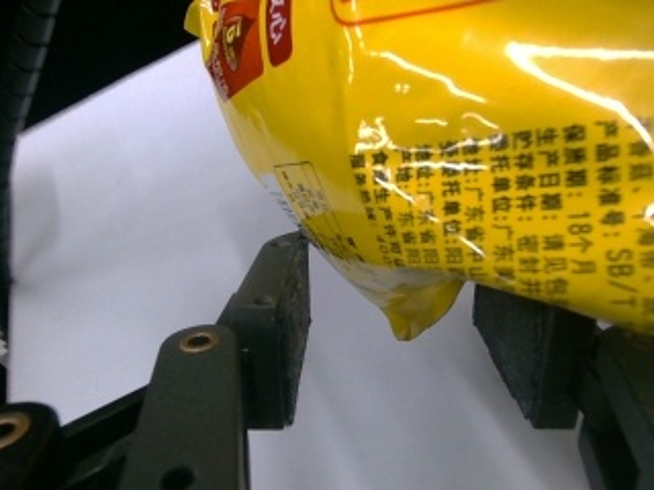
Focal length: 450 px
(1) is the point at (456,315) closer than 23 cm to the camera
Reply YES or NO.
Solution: YES
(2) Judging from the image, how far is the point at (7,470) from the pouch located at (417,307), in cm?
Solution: 6.4 cm
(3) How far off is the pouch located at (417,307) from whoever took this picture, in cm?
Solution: 8.6 cm
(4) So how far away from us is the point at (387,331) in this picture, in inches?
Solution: 6.5 in
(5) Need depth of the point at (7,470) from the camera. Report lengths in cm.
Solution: 5.2 cm
